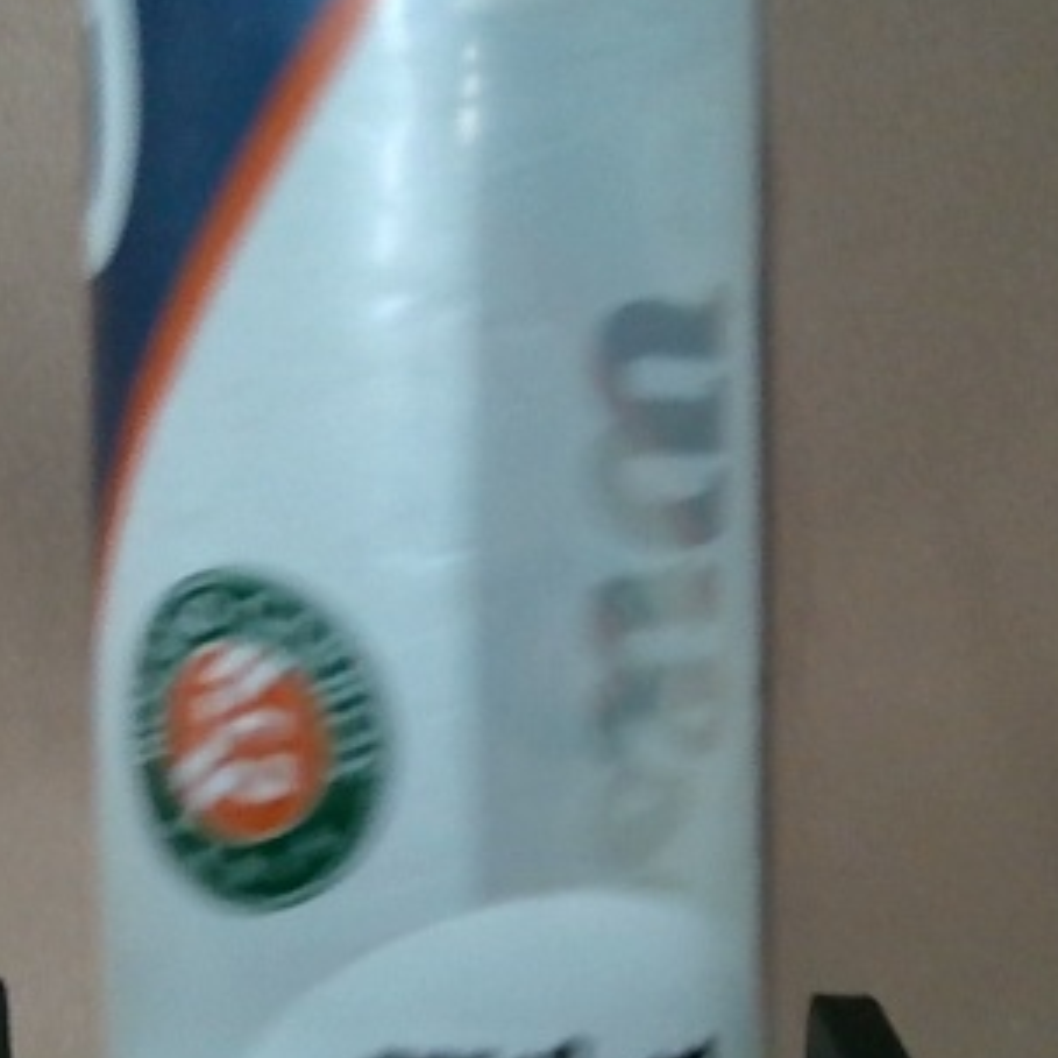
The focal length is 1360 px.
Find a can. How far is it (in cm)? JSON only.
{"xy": [424, 40], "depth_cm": 11.5}
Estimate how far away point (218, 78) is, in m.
0.117
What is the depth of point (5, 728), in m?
0.187
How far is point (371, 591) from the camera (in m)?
0.117
